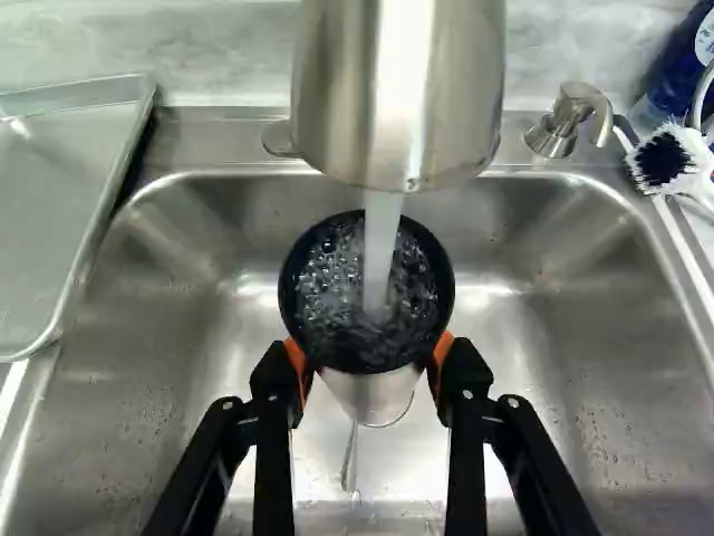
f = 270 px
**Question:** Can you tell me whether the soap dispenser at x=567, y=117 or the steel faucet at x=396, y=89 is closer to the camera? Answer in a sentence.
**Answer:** It's the steel faucet.

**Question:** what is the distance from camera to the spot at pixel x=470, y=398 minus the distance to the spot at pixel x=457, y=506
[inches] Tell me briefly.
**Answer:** Estimated 1.5 in.

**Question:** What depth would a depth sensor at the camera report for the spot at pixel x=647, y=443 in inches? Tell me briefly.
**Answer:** Roughly 9.9 in from the viewpoint.

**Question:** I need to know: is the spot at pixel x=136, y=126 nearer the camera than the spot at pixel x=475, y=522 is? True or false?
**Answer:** false

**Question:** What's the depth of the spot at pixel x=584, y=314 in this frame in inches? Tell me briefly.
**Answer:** 13.1 in or so.

